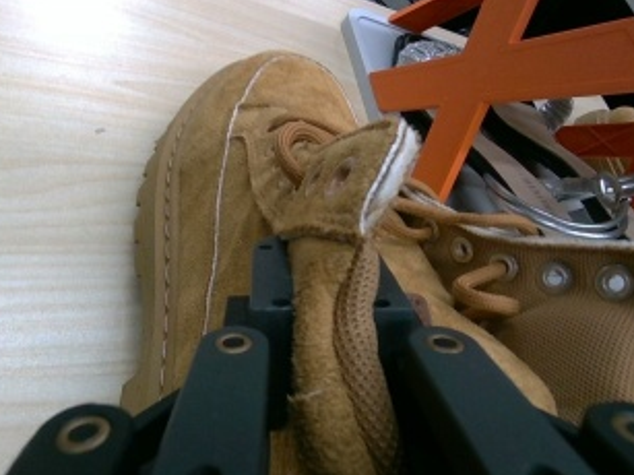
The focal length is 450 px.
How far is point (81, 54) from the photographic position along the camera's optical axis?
0.801 feet

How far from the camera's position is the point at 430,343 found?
0.07 metres

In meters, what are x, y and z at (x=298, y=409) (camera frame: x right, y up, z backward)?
(-0.003, -0.029, -0.076)

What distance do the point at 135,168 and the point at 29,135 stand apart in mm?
52

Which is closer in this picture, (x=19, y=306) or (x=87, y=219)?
(x=19, y=306)

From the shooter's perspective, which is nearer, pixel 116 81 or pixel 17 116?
pixel 17 116

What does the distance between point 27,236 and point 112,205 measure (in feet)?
0.14

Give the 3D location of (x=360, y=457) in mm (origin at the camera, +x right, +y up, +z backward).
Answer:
(7, -35, -72)

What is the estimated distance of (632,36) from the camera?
209 mm

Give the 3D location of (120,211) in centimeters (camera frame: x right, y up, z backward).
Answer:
(-9.8, 1.3, -21.6)

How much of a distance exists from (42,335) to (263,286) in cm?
13.8

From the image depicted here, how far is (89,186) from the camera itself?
0.21 metres

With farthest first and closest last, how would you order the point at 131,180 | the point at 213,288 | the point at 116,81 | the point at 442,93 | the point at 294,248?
the point at 442,93
the point at 116,81
the point at 131,180
the point at 213,288
the point at 294,248

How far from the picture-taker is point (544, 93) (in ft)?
0.79

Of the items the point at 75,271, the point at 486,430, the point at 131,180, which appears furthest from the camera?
the point at 131,180

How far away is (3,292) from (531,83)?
273mm

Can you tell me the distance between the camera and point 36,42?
0.23 metres

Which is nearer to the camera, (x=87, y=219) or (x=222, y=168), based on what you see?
(x=222, y=168)

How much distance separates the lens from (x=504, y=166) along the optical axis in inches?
12.58

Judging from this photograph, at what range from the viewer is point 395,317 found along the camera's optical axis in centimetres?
8.2

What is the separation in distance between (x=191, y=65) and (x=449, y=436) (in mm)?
283

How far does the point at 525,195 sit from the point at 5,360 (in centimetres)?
29.9

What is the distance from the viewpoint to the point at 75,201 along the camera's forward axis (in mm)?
205
